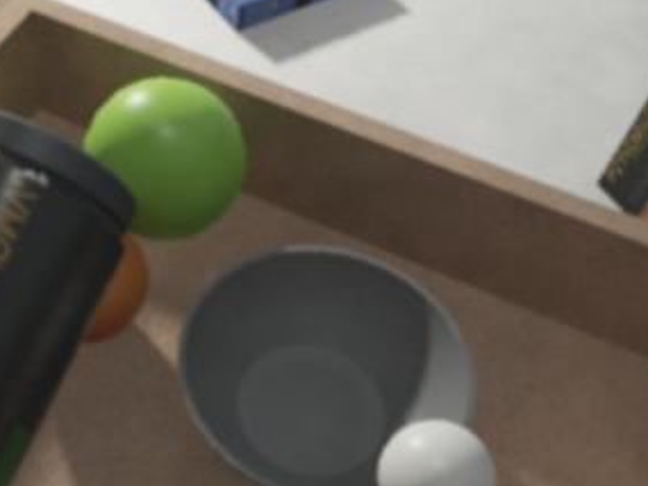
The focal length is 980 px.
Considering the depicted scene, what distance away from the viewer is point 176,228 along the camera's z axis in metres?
0.428

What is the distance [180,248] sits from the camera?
0.504 metres

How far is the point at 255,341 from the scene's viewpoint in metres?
0.466

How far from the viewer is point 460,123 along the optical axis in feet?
1.977

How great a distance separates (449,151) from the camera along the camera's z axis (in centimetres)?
47.6

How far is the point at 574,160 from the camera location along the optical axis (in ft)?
1.965

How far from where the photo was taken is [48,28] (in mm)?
496

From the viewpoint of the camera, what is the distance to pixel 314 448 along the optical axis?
44.4 centimetres

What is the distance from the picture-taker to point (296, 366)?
468 mm
